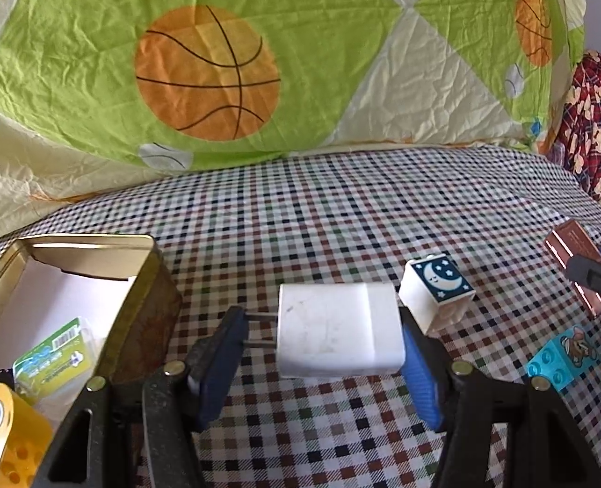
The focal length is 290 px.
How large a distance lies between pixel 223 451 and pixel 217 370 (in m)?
0.071

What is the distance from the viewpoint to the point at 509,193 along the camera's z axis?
0.942 feet

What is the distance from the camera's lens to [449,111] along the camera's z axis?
34.5 centimetres

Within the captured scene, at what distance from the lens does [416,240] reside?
0.231 m

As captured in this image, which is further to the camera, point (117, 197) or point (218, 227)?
point (117, 197)

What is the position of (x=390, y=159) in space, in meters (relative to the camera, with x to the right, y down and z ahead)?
(0.119, -0.113, 0.358)

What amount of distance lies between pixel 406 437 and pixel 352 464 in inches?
1.21

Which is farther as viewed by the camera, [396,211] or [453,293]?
[396,211]

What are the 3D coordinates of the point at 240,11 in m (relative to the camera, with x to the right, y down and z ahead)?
(-0.065, -0.230, 0.211)

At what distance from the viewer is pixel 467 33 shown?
270 millimetres

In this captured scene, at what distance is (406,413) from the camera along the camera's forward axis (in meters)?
0.124

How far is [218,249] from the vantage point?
0.765 ft

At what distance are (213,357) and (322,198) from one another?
0.225 meters

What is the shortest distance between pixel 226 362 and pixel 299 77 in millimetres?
289

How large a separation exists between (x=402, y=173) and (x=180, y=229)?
0.849 feet

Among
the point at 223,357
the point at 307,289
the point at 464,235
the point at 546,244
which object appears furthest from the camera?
the point at 464,235

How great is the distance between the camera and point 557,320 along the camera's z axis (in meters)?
0.150

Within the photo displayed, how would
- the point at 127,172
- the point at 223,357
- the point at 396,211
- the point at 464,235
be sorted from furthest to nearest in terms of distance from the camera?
the point at 127,172
the point at 396,211
the point at 464,235
the point at 223,357

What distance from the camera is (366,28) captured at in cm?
25.2

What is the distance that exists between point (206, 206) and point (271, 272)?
120mm

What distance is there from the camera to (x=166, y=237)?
0.248 m

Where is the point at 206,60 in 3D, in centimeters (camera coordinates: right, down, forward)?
(-9.9, -18.5, 23.4)

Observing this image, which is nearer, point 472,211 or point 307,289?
point 307,289
